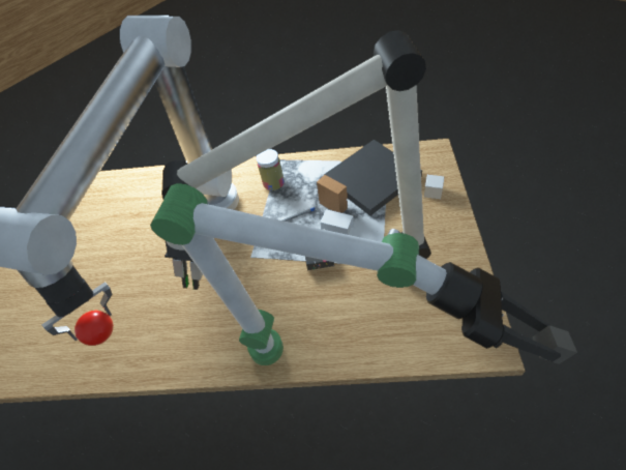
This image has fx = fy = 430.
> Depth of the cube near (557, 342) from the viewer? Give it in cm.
64.3 centimetres
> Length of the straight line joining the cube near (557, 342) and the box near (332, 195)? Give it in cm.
63.3 centimetres
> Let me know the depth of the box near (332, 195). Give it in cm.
112.4 centimetres
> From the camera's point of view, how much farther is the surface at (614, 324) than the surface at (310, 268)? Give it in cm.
73.9 centimetres
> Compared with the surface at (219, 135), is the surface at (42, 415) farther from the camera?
no
